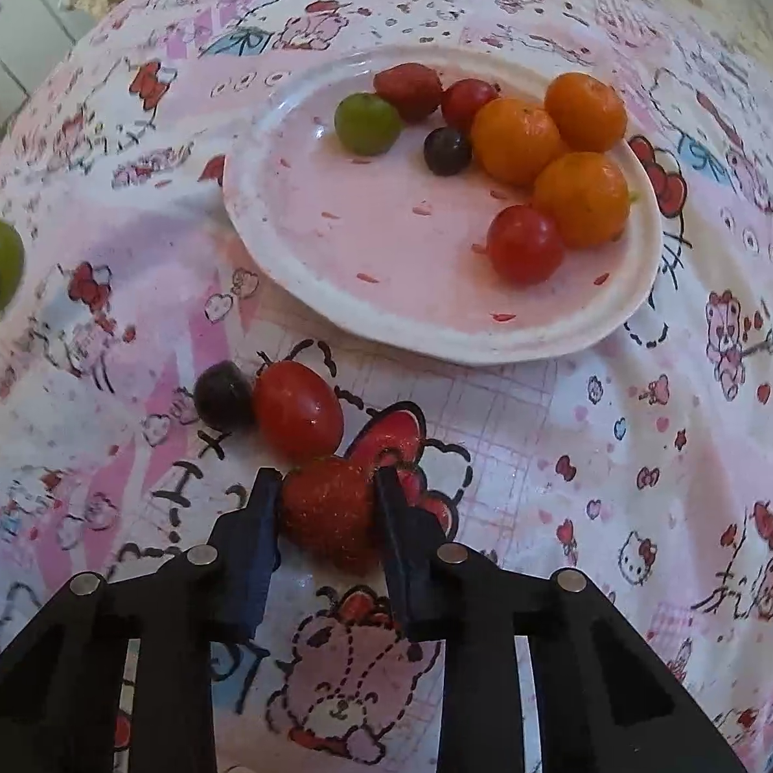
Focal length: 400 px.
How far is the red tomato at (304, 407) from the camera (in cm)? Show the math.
Actual size ≈ 2.7 cm
Opposite edges: (257, 421), (336, 398)
Apparent size = sqrt((336 - 257)^2 + (421 - 398)^2) = 82 px
Depth = focal length * actual size / apparent size = 400 * 2.7 / 82 = 13.2 cm
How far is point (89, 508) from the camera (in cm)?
11.7
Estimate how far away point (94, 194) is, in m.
0.173
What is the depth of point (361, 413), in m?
0.140
